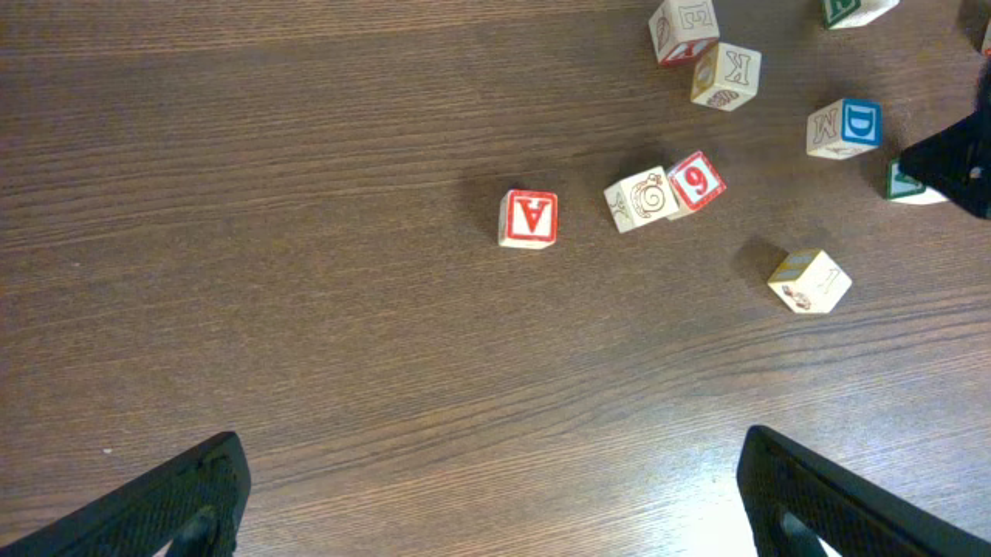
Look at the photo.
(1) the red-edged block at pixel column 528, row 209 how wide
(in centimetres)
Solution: It's about 3.3 centimetres across.
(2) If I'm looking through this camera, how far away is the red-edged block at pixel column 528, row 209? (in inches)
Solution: Maybe 11.6 inches.
